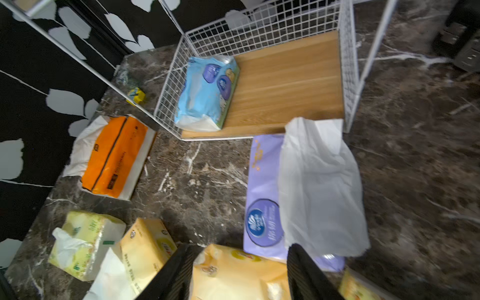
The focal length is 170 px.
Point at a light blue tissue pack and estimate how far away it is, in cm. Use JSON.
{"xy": [212, 73], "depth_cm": 32.0}
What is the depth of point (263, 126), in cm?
28.3
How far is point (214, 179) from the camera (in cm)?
29.8
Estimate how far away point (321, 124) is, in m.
0.18
